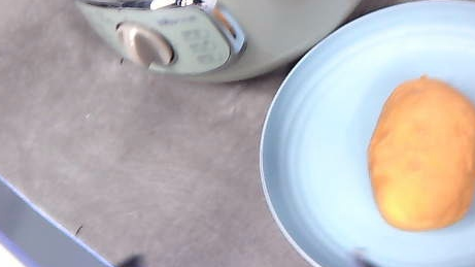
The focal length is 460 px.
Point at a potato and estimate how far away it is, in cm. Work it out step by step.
Pixel: (426, 152)
Endpoints: (409, 229), (441, 81)
Size in pixels = sqrt((441 - 409)^2 + (229 - 81)^2) = 151 px
True size: about 8.7 cm
Depth = focal length * true size / size in pixels = 460 * 8.7 / 151 = 26.5 cm
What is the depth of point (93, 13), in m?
0.305
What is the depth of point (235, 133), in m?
0.362
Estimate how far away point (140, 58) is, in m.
0.309
